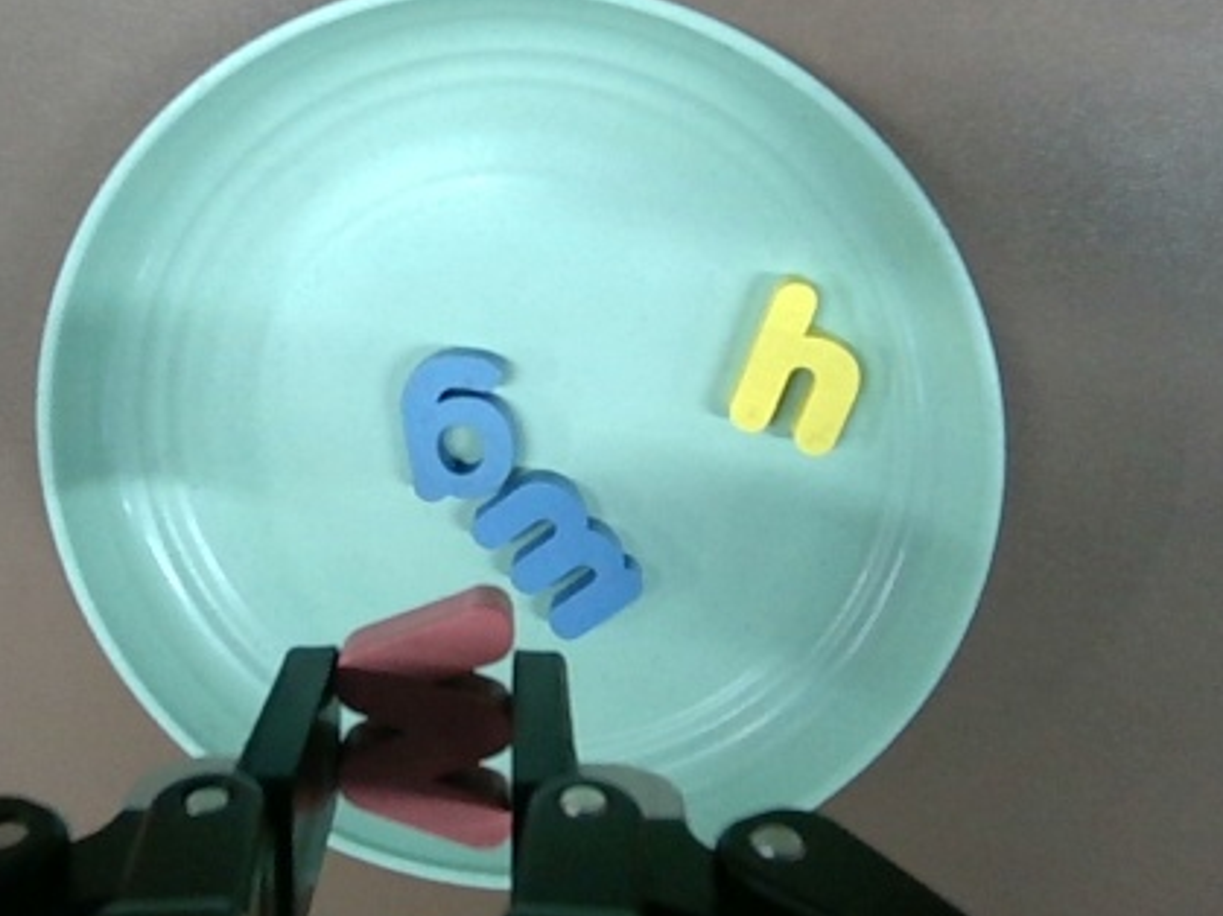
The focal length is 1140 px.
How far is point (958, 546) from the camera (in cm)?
22.9
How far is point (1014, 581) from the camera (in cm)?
25.4
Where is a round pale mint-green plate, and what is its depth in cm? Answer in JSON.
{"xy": [564, 176], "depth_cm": 23.9}
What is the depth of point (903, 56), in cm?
23.1
